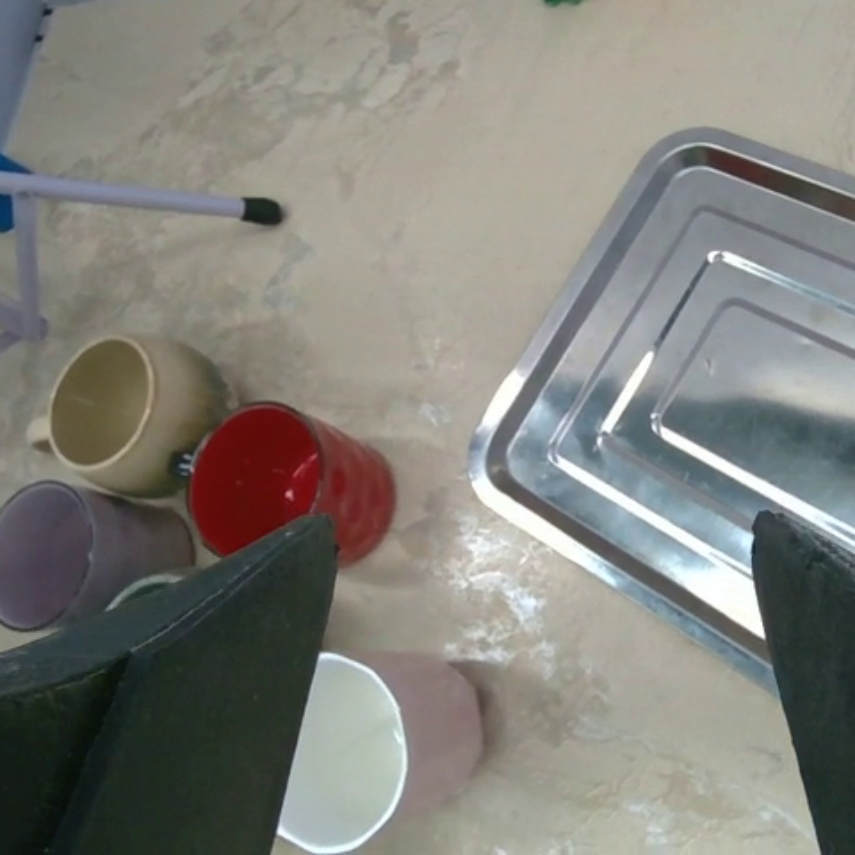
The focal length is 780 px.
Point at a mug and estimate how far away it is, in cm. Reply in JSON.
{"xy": [123, 387], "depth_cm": 49.6}
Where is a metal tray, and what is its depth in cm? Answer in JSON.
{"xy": [816, 351], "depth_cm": 41.7}
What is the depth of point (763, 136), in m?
0.456
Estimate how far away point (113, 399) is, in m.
0.497
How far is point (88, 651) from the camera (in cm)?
7.8
